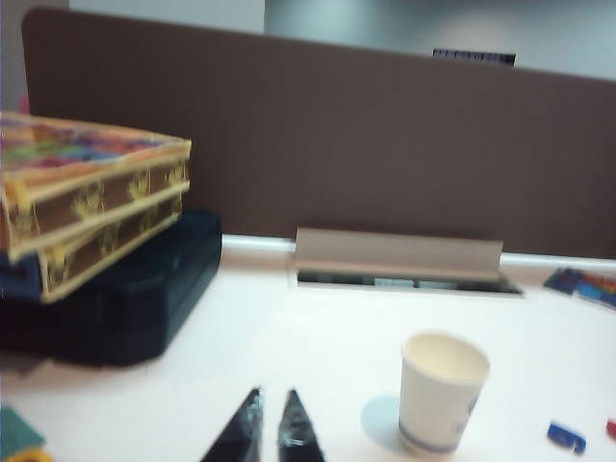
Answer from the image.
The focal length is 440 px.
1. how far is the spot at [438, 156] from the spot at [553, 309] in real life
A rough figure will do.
30 centimetres.
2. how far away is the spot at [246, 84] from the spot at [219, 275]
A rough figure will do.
29 centimetres.
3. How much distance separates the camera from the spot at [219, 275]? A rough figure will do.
66 centimetres.
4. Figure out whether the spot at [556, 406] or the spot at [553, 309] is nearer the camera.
The spot at [556, 406].
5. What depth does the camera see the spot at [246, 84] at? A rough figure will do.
67 centimetres.
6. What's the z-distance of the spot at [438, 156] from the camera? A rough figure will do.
74 centimetres.
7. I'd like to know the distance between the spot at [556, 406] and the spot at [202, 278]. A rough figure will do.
43 centimetres.
